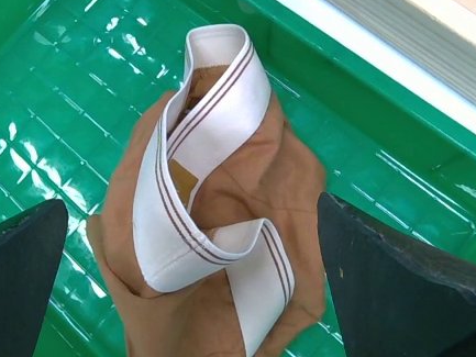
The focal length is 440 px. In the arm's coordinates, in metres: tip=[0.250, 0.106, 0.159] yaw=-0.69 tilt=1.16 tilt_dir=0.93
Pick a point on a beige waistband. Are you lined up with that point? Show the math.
Beige waistband: at (179, 259)
Spot straight below the gripper: (216, 230)
Error right in the picture ≈ -0.011 m
Error up in the picture ≈ -0.016 m
Picture right, in the arm's axes = (cos(yaw), sin(yaw)) = (cos(-0.69), sin(-0.69)) = (0.771, -0.637)
Picture up, in the arm's axes = (-sin(yaw), cos(yaw)) = (0.637, 0.771)
Move = error right * picture right + error up * picture up = -0.011 * (0.771, -0.637) + (-0.016) * (0.637, 0.771) = (-0.019, -0.005) m
Target = tip + move = (0.250, 0.106) + (-0.019, -0.005) = (0.231, 0.101) m
Length of the move = sqrt((-0.019)^2 + (-0.005)^2) = 0.01965 m
Lined up (within 0.02 m)? 0.01965 < 0.02, so yes
